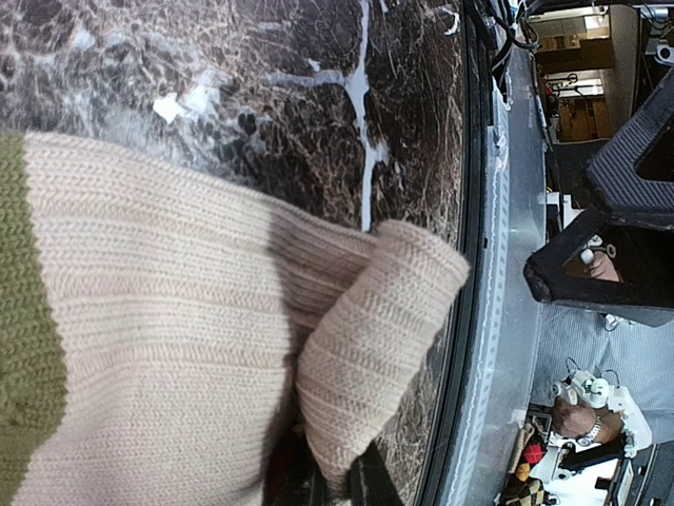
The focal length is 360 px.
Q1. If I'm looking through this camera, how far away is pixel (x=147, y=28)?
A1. 6.2cm

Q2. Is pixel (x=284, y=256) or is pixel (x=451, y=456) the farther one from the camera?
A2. pixel (x=451, y=456)

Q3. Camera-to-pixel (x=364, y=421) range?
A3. 7.2cm

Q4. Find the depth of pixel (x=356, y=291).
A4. 7.4cm

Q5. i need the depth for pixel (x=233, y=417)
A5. 6.7cm

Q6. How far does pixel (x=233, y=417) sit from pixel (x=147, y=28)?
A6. 8.5cm

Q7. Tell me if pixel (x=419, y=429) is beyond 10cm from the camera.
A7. yes

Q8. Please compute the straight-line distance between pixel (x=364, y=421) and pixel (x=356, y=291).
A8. 2.8cm

